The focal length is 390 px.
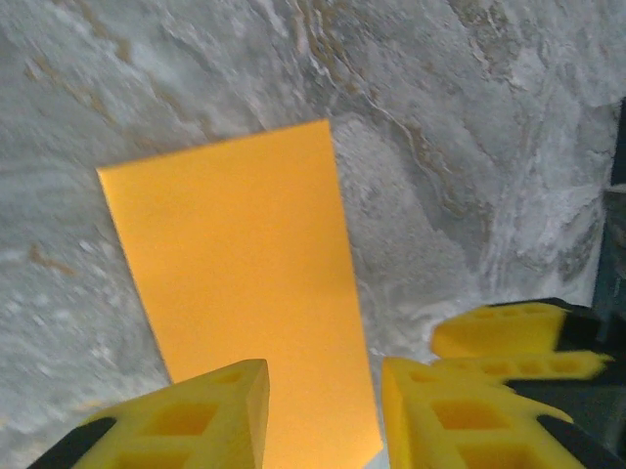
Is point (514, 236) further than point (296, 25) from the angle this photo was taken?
Yes

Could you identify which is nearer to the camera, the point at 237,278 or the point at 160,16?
the point at 160,16

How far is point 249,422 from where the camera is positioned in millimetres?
73

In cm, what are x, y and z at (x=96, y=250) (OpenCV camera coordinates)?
(-7.1, 0.5, 12.3)

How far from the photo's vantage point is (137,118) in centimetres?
12.5

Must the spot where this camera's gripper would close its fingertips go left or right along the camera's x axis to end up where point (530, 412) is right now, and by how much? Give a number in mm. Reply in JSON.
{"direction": "right", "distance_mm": 34}

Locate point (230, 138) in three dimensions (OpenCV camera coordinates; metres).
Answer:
(-0.033, -0.037, 0.146)

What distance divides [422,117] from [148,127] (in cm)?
14.8

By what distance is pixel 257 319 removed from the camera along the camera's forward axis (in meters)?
0.165

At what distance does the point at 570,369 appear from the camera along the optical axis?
142 mm

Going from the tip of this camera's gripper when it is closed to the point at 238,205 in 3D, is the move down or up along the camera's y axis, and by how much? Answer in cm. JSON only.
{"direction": "up", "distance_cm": 4.7}

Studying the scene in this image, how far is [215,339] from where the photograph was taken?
0.504ft

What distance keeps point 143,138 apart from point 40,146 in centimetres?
2.9

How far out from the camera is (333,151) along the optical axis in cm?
17.9

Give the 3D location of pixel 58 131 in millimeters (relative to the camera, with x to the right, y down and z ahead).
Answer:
(-77, -31, 112)

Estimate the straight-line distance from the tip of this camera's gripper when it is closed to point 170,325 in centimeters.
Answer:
7.4

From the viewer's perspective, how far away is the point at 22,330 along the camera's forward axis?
11.3 centimetres

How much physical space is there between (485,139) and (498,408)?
0.233 m

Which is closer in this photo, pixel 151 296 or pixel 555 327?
pixel 151 296

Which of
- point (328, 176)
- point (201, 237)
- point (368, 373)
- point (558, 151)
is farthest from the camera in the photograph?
point (558, 151)

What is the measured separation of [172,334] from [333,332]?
0.269 feet

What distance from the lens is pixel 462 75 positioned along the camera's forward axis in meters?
0.234

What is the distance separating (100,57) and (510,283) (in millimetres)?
314

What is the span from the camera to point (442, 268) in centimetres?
24.8

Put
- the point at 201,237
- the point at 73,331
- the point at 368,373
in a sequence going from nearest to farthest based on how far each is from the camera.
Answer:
the point at 73,331 < the point at 201,237 < the point at 368,373

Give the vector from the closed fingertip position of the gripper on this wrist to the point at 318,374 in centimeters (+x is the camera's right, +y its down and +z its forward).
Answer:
(-0.1, 3.5, 9.9)

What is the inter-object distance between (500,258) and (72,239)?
282 mm
